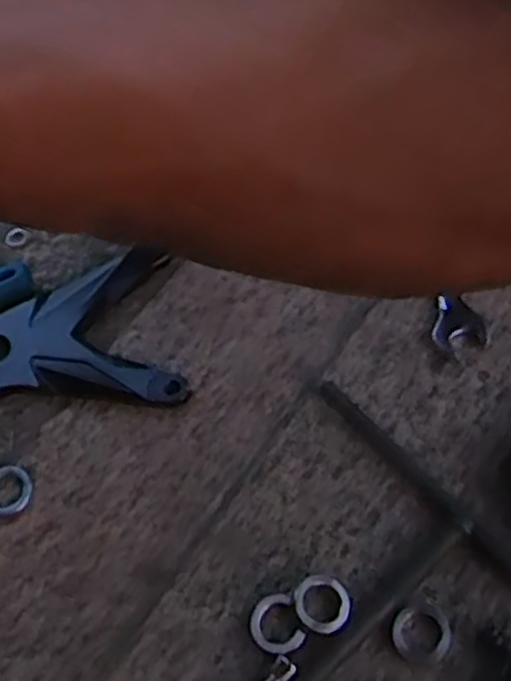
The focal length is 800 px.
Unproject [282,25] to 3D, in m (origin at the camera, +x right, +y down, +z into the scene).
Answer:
(0.007, -0.074, 0.190)

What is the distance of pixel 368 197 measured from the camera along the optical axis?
0.185m

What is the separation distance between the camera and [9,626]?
13.78 inches

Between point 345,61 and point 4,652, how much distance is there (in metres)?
0.284

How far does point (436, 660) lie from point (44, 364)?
0.229m

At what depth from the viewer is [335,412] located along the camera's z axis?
0.377 m

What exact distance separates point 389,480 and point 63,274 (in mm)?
206

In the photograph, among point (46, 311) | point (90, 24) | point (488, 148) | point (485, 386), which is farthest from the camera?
point (46, 311)

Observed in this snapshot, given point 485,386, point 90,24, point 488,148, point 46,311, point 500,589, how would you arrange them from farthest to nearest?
1. point 46,311
2. point 485,386
3. point 500,589
4. point 90,24
5. point 488,148

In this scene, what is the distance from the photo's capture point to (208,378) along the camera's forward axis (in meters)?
0.399

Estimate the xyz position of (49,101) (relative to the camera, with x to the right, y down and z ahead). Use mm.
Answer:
(-48, -56, 191)

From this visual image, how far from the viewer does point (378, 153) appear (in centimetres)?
18.2

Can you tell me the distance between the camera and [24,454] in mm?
388

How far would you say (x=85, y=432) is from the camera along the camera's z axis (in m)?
0.392

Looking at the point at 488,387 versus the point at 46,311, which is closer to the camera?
the point at 488,387

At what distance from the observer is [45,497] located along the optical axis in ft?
1.236

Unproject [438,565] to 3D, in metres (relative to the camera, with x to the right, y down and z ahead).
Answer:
(0.078, 0.096, 0.336)

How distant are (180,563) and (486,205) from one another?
0.770 feet

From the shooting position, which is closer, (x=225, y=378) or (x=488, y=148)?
(x=488, y=148)

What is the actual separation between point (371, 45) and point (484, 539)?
0.764ft

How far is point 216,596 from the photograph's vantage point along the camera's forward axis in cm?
34.4

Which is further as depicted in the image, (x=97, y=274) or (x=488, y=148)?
(x=97, y=274)

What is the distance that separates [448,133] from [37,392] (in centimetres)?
28.0
